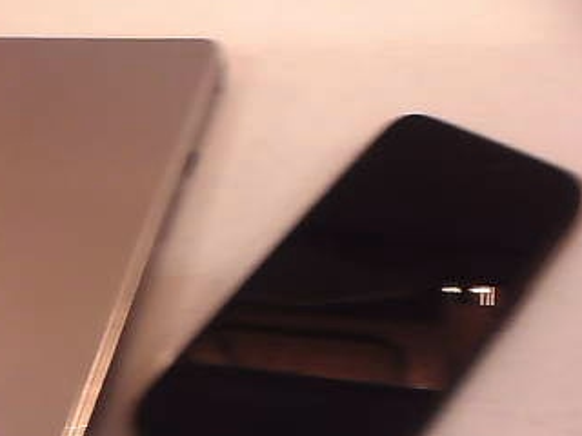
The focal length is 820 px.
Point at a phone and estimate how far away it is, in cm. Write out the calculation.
Position in the image: (321, 373)
Edge pixels: (272, 252), (453, 388)
Size in pixels = sqrt((453 - 272)^2 + (388 - 252)^2) = 226 px
Real size: about 7.9 cm
Depth = focal length * real size / size in pixels = 820 * 7.9 / 226 = 28.7 cm
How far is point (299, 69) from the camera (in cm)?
37.5
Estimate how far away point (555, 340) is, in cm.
26.8
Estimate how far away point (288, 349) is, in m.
0.272
